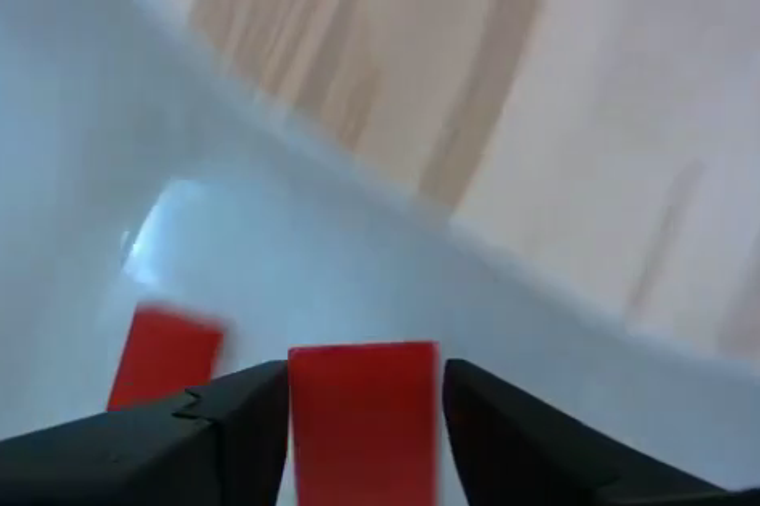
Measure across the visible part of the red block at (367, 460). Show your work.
Physical span ≈ 2.6 cm
Edges: (296, 460), (436, 460)
Span in the image = 436 - 296 = 140 px
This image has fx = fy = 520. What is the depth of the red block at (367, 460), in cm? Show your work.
Depth = focal length · physical span / span in the image = 520 · 2.6 / 140 = 9.7 cm
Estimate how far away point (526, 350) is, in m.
0.19
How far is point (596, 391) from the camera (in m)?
0.19
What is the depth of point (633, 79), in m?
0.20
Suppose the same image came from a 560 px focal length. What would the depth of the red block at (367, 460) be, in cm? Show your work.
Depth = focal length · physical span / span in the image = 560 · 2.6 / 140 = 10.4 cm
